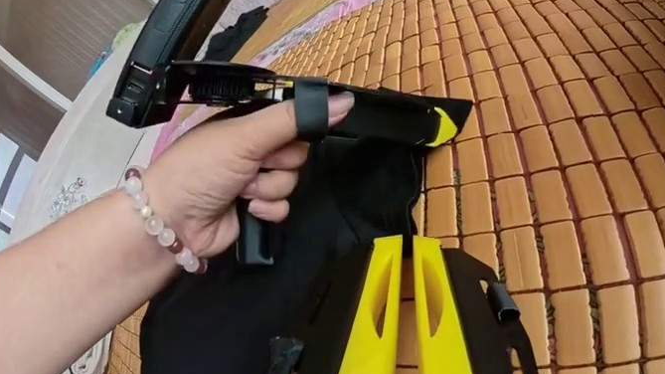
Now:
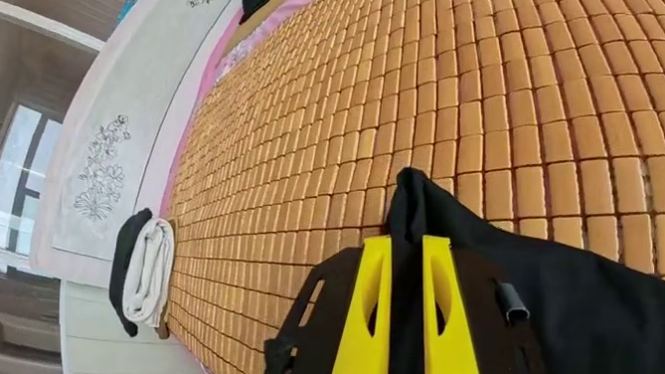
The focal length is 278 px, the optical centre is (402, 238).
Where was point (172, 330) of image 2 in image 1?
out of view
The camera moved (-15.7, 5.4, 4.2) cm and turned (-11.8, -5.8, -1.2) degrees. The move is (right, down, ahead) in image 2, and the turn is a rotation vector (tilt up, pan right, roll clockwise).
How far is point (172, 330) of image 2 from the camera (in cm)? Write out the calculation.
Same point in image 1: out of view, so can't triangulate
Depth by eye ≈ 49.1 cm
